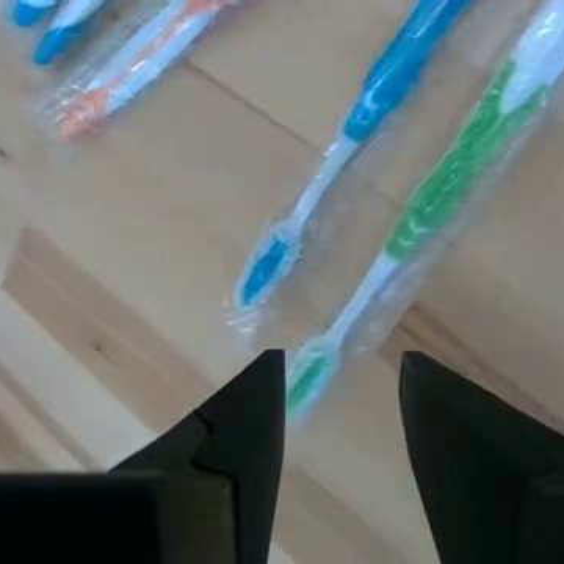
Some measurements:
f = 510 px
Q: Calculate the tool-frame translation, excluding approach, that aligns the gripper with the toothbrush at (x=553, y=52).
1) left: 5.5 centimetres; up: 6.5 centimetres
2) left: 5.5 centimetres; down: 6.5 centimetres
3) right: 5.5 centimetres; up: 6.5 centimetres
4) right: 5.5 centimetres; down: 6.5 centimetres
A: 3) right: 5.5 centimetres; up: 6.5 centimetres
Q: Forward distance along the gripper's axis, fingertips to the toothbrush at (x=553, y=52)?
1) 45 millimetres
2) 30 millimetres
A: 1) 45 millimetres
